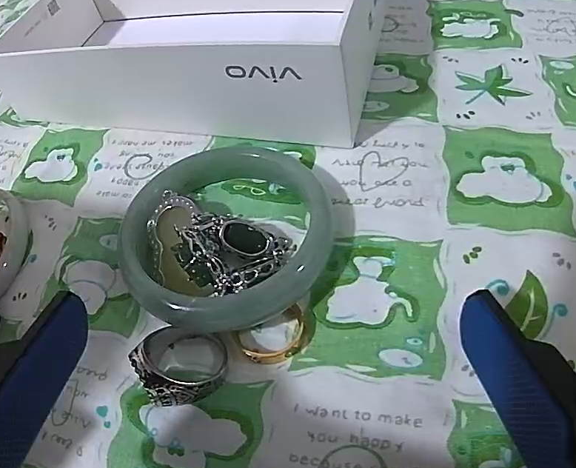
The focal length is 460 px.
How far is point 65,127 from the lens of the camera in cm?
20.2

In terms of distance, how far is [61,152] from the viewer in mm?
192

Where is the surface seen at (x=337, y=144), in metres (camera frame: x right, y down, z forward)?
(0.018, -0.033, 0.163)

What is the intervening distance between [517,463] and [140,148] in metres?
0.18

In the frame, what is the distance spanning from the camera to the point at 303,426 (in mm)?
114

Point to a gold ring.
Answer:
(275, 336)

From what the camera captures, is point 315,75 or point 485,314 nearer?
point 485,314

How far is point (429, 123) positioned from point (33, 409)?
0.15 m

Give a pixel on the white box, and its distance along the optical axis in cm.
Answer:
(195, 54), 14.4 cm

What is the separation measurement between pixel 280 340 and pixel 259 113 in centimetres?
8.1

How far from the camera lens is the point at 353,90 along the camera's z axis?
0.15 m

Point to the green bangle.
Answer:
(229, 244)

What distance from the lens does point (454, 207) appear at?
0.14 meters

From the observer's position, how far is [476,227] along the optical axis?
0.446ft

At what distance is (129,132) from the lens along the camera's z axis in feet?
0.63

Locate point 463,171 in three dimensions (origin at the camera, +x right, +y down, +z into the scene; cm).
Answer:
(6.1, -2.0, 14.8)

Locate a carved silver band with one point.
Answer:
[179, 366]

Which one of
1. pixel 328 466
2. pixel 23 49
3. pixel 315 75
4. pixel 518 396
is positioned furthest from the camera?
pixel 23 49

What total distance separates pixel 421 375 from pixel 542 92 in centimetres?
12.3

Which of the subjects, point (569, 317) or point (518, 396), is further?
point (569, 317)

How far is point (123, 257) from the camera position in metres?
0.14
